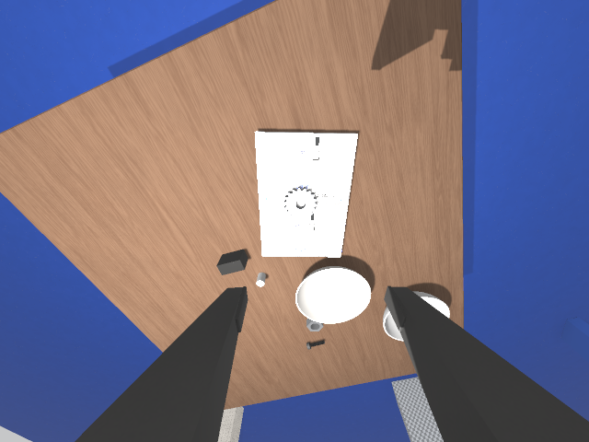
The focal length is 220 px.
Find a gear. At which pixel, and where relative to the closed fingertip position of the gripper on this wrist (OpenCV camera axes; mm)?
[303,196], offset (5, -66, 254)

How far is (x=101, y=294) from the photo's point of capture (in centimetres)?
171.0

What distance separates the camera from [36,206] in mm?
372

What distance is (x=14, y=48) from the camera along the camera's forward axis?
1015 millimetres

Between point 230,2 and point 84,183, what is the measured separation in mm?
1059

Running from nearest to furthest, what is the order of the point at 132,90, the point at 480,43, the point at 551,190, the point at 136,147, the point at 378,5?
1. the point at 378,5
2. the point at 132,90
3. the point at 136,147
4. the point at 480,43
5. the point at 551,190

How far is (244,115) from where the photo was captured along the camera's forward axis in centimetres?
31.0

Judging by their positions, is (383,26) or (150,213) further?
(150,213)

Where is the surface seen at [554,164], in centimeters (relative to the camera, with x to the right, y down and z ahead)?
(148.7, -32.4, 126.3)

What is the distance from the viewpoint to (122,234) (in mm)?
397

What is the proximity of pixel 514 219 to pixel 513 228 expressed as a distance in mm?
70

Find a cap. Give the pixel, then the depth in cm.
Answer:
(260, 279), 41.9 cm

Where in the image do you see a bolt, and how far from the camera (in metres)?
(314,344), 0.525 metres

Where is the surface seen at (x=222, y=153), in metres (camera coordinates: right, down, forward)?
(-0.109, -0.102, 0.333)

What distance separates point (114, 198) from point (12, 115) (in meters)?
1.486

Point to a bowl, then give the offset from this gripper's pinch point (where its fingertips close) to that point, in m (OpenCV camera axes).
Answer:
[332,295], offset (0.071, 0.126, 0.374)

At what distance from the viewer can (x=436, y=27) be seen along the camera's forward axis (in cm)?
26.7

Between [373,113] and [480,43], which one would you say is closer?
[373,113]

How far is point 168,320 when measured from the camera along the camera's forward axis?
0.501 metres

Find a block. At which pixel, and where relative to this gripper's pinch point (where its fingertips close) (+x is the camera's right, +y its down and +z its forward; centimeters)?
(232,261), offset (-11.7, 4.3, 29.7)

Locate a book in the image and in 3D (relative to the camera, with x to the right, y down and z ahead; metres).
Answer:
[310,170], at (0.024, -0.076, 0.332)

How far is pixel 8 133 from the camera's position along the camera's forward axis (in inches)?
12.61

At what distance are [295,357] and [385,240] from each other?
387 mm
